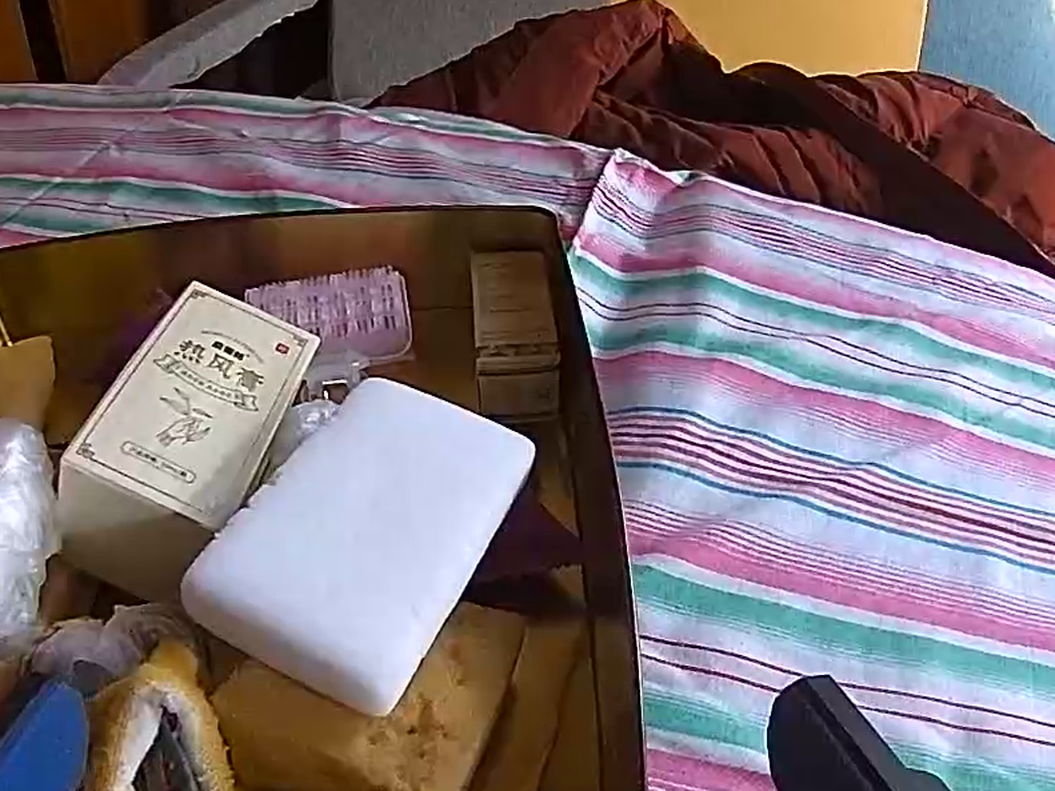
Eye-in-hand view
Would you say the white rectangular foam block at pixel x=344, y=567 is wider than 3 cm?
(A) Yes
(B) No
(A) Yes
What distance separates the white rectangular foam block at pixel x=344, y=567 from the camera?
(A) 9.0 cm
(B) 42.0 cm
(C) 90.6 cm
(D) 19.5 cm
(D) 19.5 cm
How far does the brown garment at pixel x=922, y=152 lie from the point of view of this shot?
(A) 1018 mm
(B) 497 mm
(B) 497 mm
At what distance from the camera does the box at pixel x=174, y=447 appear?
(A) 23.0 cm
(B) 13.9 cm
(A) 23.0 cm
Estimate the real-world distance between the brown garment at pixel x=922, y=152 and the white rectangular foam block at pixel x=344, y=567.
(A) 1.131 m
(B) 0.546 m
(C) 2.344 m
(B) 0.546 m
